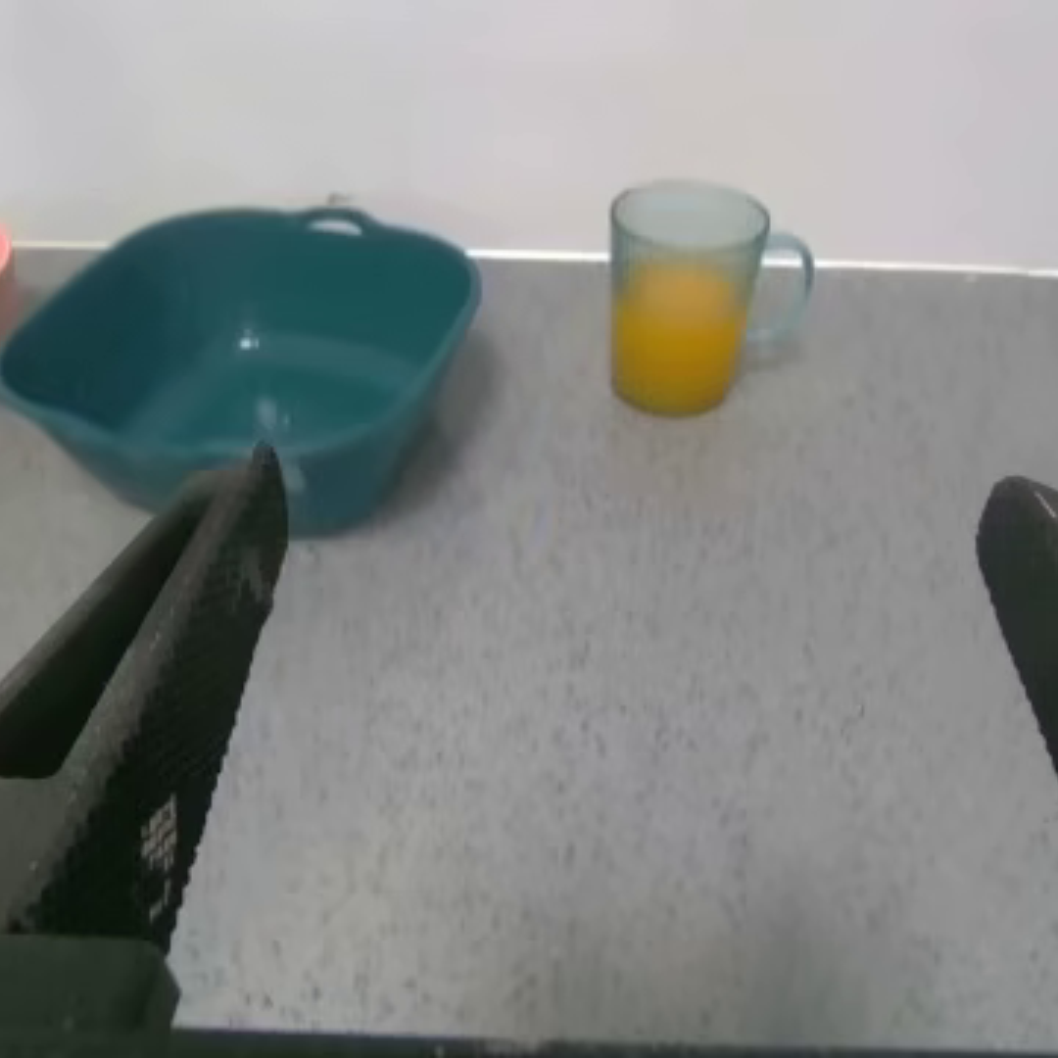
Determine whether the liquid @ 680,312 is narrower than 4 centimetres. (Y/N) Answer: N.
